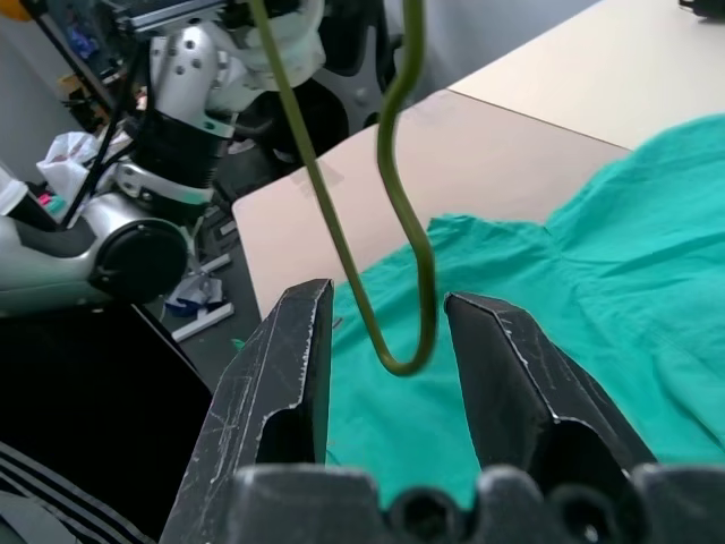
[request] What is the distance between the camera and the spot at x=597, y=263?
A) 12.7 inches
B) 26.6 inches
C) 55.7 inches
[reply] A
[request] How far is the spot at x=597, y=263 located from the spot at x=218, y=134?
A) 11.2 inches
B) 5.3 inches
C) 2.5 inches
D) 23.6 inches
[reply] A
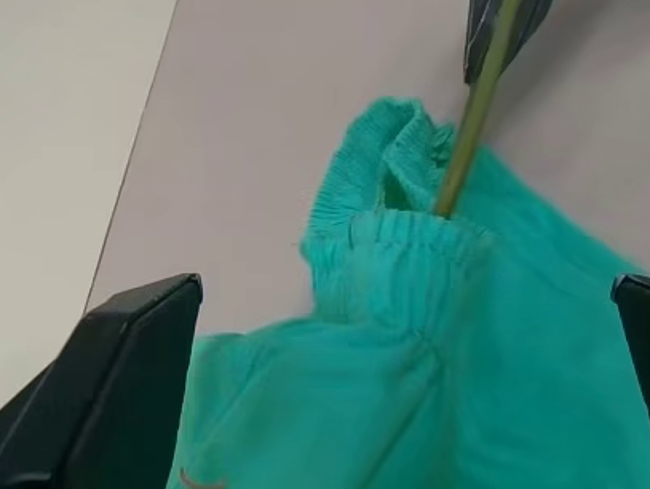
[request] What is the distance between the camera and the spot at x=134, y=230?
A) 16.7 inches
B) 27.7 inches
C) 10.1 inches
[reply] A
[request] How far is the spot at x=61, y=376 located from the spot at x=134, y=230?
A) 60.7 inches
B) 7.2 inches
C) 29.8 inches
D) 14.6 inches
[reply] D
